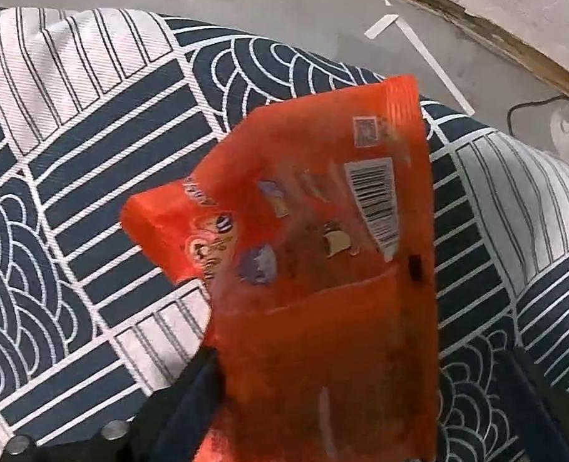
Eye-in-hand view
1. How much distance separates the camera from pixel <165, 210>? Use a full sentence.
The camera is separated from pixel <165, 210> by 4.3 inches.
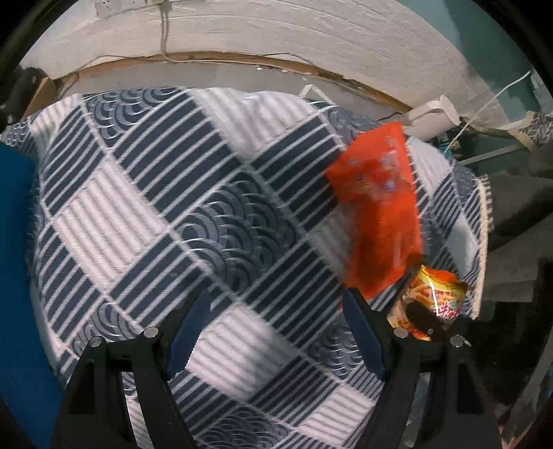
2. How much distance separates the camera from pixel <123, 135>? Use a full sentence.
The camera is separated from pixel <123, 135> by 4.4 inches.
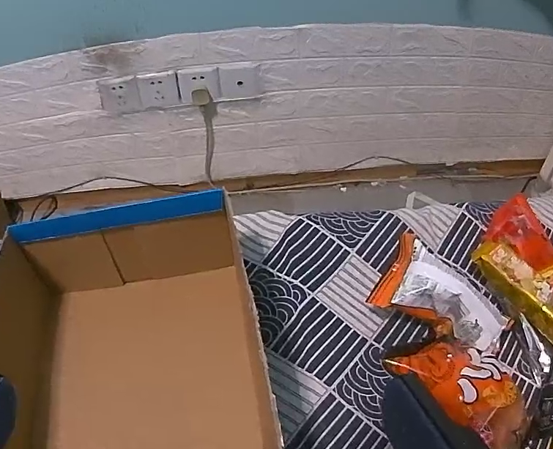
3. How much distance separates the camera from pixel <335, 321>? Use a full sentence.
The camera is separated from pixel <335, 321> by 17.1 inches.
